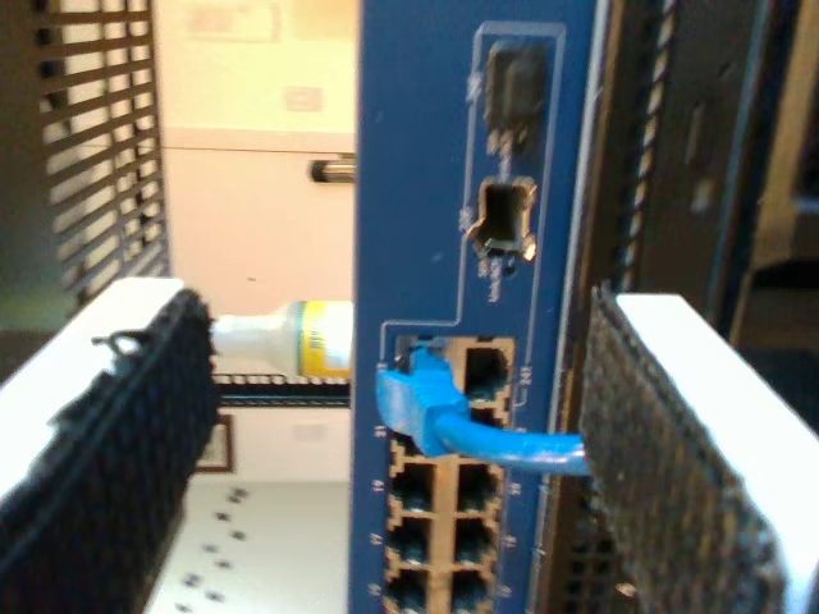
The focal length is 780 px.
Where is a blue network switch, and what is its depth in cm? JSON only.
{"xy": [479, 90], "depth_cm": 14.4}
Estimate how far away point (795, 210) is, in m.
0.141
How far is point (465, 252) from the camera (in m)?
0.154
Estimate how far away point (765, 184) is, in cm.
13.9
